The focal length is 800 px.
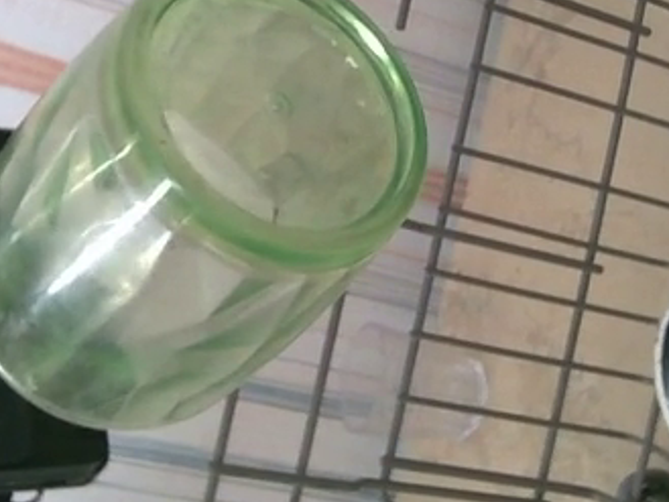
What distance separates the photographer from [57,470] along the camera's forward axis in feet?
0.737

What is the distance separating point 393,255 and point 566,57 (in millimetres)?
256

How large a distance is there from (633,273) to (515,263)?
14.1 centimetres

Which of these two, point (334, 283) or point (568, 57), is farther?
point (568, 57)

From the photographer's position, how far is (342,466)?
0.776 m

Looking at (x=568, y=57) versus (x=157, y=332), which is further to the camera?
(x=568, y=57)

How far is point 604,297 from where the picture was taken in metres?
0.504

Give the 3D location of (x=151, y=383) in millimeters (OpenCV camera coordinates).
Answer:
(-37, 27, 166)

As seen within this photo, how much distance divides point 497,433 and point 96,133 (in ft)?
1.674

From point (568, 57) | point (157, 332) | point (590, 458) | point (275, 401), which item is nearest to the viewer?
point (157, 332)

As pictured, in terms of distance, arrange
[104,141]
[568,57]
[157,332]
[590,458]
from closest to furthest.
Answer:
[104,141], [157,332], [590,458], [568,57]

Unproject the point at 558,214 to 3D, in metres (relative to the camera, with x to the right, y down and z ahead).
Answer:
(0.160, -0.027, 0.574)

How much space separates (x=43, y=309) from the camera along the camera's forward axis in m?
0.158

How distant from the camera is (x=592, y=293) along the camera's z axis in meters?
0.518

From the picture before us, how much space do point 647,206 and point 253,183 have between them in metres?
0.405

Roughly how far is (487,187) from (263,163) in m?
0.576

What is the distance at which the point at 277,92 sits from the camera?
139mm

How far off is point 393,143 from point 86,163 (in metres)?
0.054

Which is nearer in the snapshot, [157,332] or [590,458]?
[157,332]

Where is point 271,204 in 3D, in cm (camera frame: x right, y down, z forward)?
(-1.0, -0.8, 13.3)

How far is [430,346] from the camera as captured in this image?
0.722 metres

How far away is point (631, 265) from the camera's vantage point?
1.597 feet

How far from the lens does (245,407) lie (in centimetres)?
74.7
